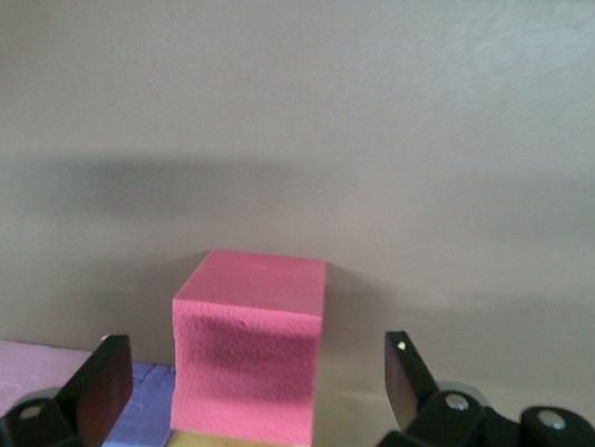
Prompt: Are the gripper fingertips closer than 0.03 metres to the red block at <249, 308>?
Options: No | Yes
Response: Yes

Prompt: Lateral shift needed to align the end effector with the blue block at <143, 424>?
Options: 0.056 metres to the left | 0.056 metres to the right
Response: 0.056 metres to the left

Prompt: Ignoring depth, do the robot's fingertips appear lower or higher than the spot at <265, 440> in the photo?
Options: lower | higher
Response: higher

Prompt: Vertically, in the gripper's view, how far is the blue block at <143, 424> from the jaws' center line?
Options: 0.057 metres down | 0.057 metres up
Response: 0.057 metres down

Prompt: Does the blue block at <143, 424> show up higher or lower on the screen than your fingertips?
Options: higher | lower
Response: lower

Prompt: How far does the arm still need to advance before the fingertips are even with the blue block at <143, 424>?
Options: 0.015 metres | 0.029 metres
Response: 0.029 metres

